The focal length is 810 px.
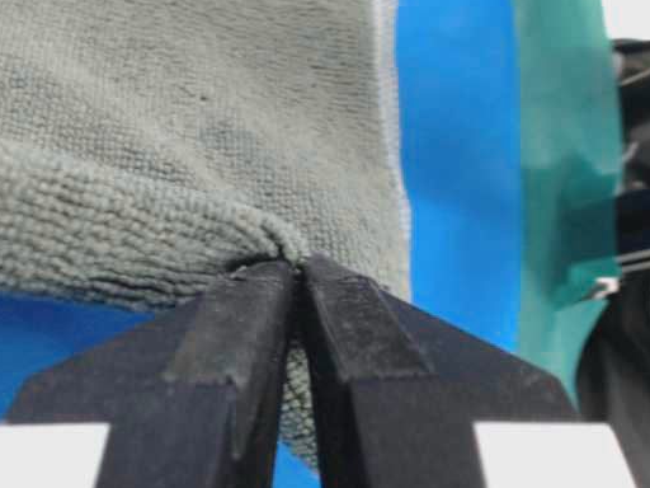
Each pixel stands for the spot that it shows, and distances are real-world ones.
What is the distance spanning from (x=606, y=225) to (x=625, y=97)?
0.054 metres

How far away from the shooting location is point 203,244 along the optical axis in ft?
0.517

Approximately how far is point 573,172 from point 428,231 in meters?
0.067

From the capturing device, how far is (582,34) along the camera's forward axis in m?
0.297

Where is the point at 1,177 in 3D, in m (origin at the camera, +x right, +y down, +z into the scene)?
(-0.061, -0.013, 0.150)

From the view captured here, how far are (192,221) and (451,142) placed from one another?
0.408ft

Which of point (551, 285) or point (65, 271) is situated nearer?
point (65, 271)

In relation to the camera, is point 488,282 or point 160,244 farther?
point 488,282

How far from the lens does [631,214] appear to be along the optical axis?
28.1 centimetres

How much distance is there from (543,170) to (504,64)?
39 millimetres

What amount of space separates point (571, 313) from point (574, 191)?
4.2 cm

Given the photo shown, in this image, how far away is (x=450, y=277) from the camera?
247 mm

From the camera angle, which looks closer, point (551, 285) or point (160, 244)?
point (160, 244)

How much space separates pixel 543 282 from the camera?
269mm

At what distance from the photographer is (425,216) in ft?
0.812

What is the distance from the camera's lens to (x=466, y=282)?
25.0 centimetres

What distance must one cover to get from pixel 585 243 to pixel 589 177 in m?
0.024

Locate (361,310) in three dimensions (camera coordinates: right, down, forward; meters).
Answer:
(0.005, 0.009, 0.107)

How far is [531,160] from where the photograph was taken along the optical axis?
0.274 meters

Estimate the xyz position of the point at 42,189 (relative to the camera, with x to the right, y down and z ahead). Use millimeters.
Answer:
(-54, -10, 151)

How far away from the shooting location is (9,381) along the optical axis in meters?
0.180
